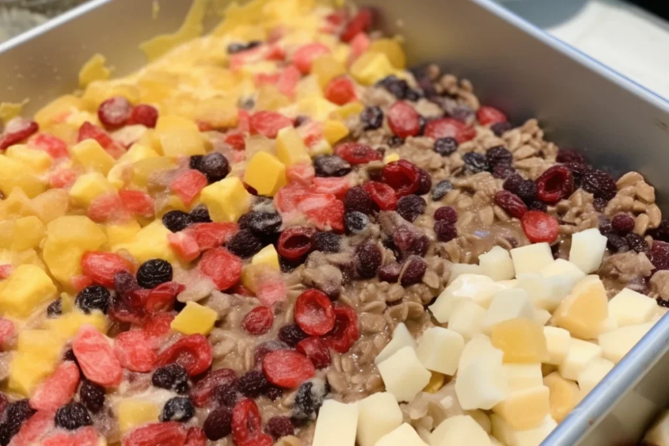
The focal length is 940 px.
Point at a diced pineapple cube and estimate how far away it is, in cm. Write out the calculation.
Position in the image: (226, 199)
Edges: (200, 198), (252, 198)
Apparent size = 252 - 200 = 52 px
Actual size: about 1.7 cm
Depth = focal length * actual size / apparent size = 940 * 1.7 / 52 = 30.7 cm
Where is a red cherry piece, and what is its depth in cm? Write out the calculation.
Position in the image: (97, 357)
Edges: (80, 328), (114, 386)
Apparent size = sqrt((114 - 80)^2 + (386 - 328)^2) = 67 px
Actual size: about 2.0 cm
Depth = focal length * actual size / apparent size = 940 * 2.0 / 67 = 28.1 cm
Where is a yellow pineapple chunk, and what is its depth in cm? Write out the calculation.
Position in the image: (584, 309)
Edges: (572, 335), (598, 276)
Apparent size = sqrt((598 - 572)^2 + (335 - 276)^2) = 64 px
Actual size: about 1.9 cm
Depth = focal length * actual size / apparent size = 940 * 1.9 / 64 = 27.9 cm
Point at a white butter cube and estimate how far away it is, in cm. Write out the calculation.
Position in the image: (464, 291)
Edges: (430, 310), (494, 281)
Apparent size = sqrt((494 - 430)^2 + (310 - 281)^2) = 70 px
Actual size: about 2.1 cm
Depth = focal length * actual size / apparent size = 940 * 2.1 / 70 = 28.2 cm
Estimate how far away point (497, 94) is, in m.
0.357
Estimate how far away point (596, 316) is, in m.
0.274
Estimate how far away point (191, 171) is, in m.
0.313
